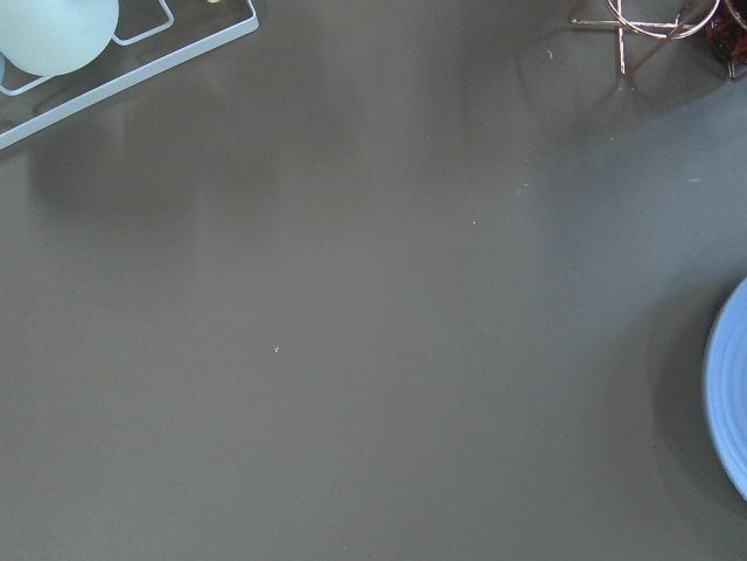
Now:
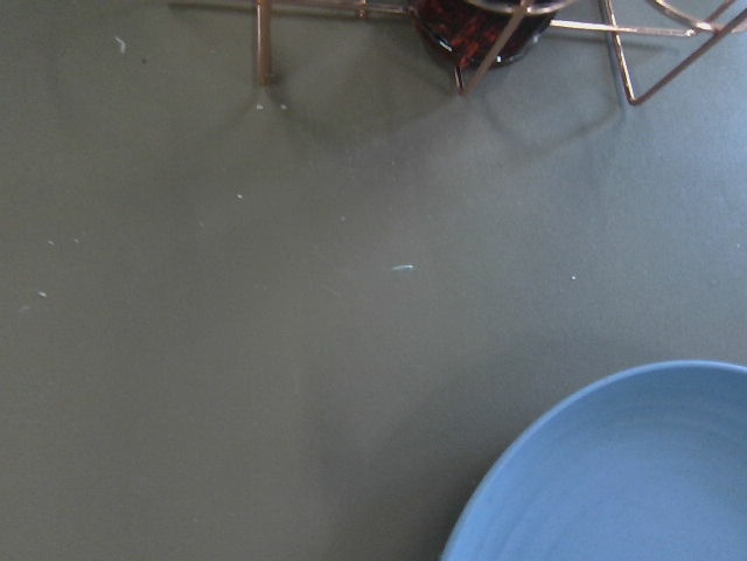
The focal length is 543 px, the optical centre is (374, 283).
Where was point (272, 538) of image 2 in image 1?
[630, 304]
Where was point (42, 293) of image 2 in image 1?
[525, 185]
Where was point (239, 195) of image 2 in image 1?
[611, 138]
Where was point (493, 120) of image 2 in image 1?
out of view
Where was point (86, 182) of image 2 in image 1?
[539, 130]
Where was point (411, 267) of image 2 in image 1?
[698, 179]
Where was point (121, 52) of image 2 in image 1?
[550, 58]
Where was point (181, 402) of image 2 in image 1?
[587, 239]
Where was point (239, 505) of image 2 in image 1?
[615, 288]
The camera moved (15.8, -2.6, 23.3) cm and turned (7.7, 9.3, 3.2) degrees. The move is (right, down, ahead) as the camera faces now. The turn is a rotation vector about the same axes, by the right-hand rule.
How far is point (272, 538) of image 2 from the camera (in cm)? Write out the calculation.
In image 1: (630, 304)
Lens distortion: small
Without the rotation = (630, 304) rotated by (-7.7, -9.3, -3.2) degrees = (534, 363)
Shift in x = 534 - 272 = 262 px
Pixels from centre = 534 - 374 = 160 px
Depth = (focal length × move right - pixels from centre × move ahead) / shift = (543 × 15.8 - 160 × 23.3) / 262 = (8579.4 - 3728) / 262 = 4851.4 / 262 = 18.5 cm
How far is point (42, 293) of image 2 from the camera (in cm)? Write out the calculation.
In image 1: (525, 185)
Lens distortion: small
Without the rotation = (525, 185) rotated by (-7.7, -9.3, -3.2) degrees = (428, 255)
Shift in x = 428 - 42 = 386 px
Pixels from centre = 428 - 374 = 54 px
Depth = (focal length × move right - pixels from centre × move ahead) / shift = (543 × 15.8 - 54 × 23.3) / 386 = (8579.4 - 1258.2) / 386 = 7321.2 / 386 = 19.0 cm
